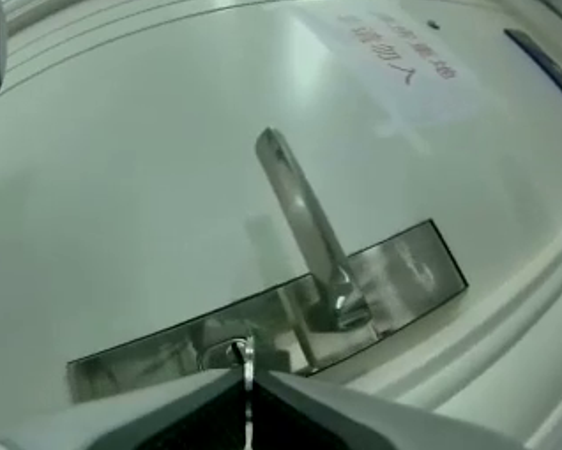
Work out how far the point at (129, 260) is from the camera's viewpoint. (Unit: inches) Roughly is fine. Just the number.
7
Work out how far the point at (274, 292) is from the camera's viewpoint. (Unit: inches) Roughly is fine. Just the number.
7
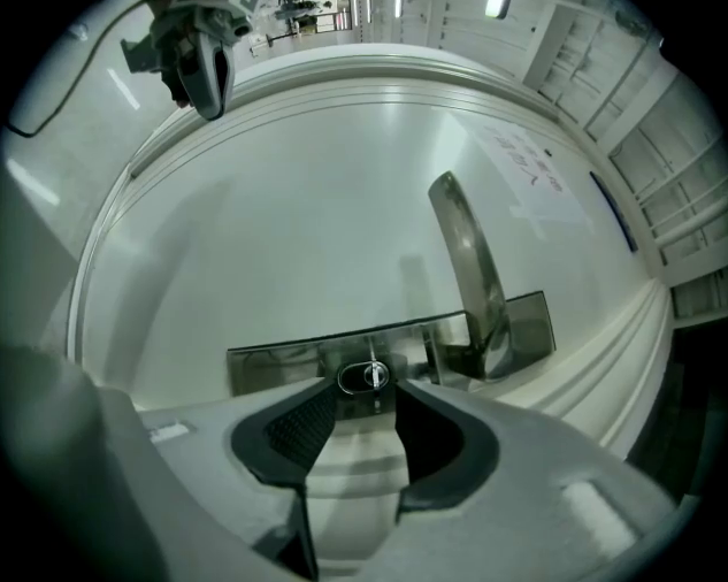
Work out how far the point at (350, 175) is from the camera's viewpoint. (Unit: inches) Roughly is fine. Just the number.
7
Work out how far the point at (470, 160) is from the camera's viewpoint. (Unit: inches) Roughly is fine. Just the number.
8
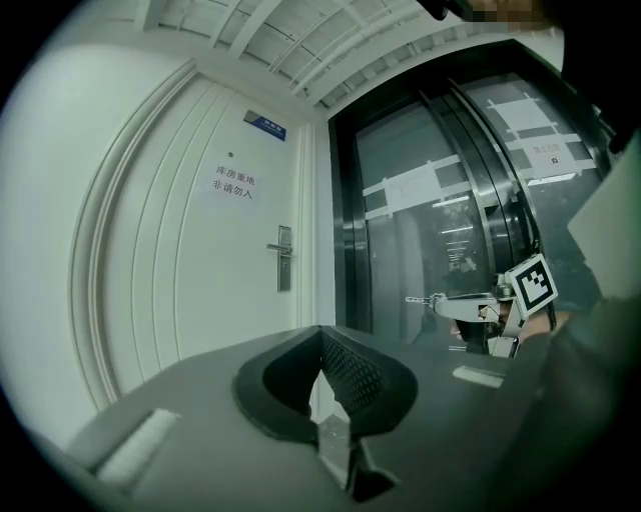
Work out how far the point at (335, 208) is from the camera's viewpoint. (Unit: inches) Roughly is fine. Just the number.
41
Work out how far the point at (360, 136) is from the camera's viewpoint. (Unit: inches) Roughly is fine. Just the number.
44
